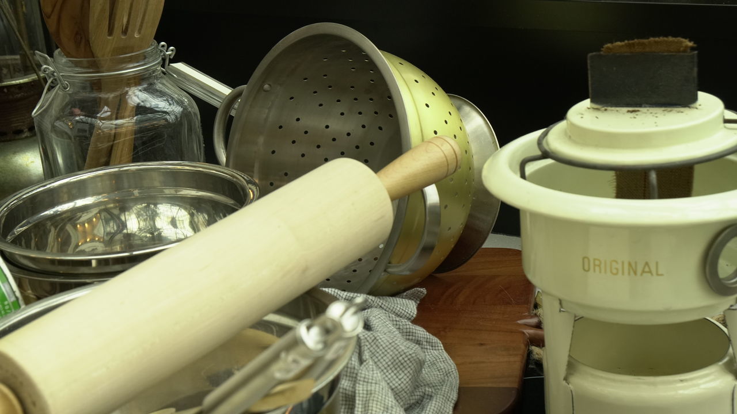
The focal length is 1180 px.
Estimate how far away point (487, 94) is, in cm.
129.8
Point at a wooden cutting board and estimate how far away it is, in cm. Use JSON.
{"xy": [482, 326], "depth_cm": 99.2}
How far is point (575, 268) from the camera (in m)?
0.791
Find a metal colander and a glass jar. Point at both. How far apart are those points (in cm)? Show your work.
Metal colander: at (355, 125), depth ≈ 109.1 cm
Glass jar: at (114, 113), depth ≈ 95.7 cm
Gap across the image ≈ 19.5 cm
Depth gap = 109.1 − 95.7 = 13.4 cm
Total distance = √(gap across the image² + depth gap²) = √(19.5² + 13.4²) = 23.7 cm
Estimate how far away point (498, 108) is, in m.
1.300
